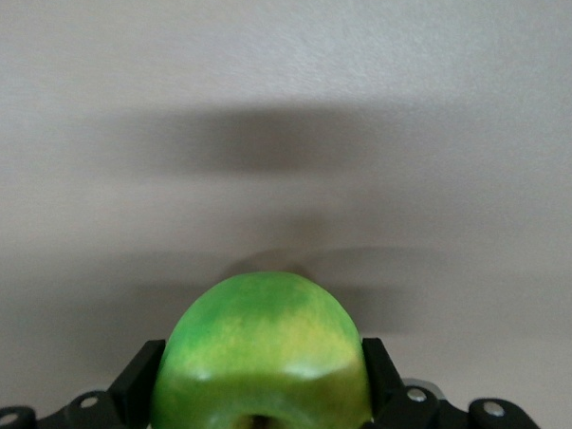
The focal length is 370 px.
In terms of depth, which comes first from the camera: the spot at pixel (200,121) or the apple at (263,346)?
The apple at (263,346).
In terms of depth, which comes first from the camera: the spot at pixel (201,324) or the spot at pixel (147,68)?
The spot at pixel (201,324).
